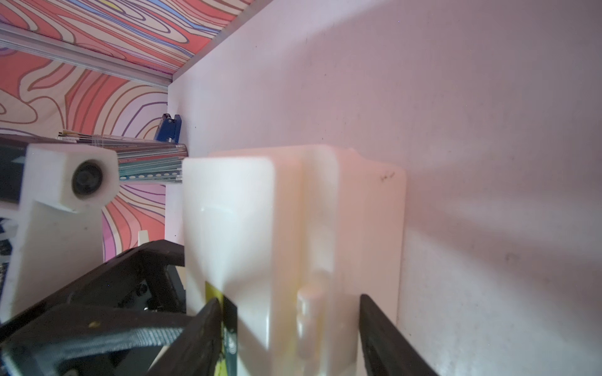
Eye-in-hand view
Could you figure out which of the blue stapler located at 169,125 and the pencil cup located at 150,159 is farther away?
blue stapler
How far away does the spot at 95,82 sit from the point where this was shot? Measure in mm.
544
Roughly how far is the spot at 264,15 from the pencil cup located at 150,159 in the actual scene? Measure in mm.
319
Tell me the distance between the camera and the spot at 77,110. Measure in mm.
534
